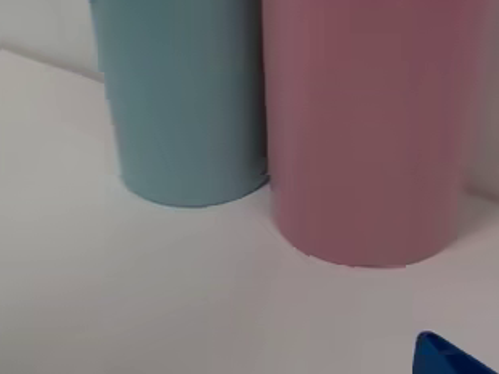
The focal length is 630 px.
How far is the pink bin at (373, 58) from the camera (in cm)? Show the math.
Actual size ≈ 14.0 cm
Edges: (266, 93), (476, 86)
Size in the image = √((476 - 266)² + (93 - 86)²) = 210 px
Depth = focal length · actual size / size in the image = 630 · 14.0 / 210 = 42.0 cm
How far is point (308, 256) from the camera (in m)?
0.486
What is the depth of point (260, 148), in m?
0.544
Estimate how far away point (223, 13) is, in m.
0.460
